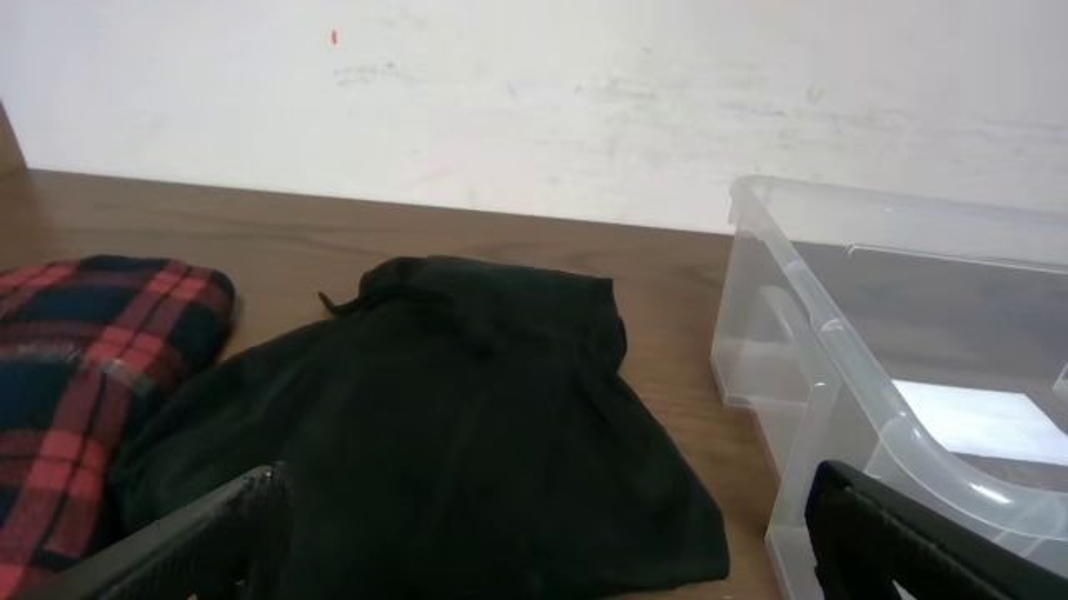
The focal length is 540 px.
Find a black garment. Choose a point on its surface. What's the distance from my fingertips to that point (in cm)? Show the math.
Where the fingertips would meet: at (533, 493), depth ≈ 9.5 cm
Black garment: at (494, 482), depth ≈ 25.5 cm
Forward = object depth − fingertip depth = 25.5 − 9.5 = 16.0 cm
Right of the fingertips ≈ -2.0 cm
Down from the fingertips ≈ 5.1 cm
Straight-line distance = √(forward² + right² + down²) = √(16.0² + (-2.0)² + 5.1²) = 16.9 cm
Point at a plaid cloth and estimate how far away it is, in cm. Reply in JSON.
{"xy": [112, 319], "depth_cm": 31.9}
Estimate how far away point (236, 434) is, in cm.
26.4
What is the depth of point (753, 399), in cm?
35.4
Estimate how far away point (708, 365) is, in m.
0.416
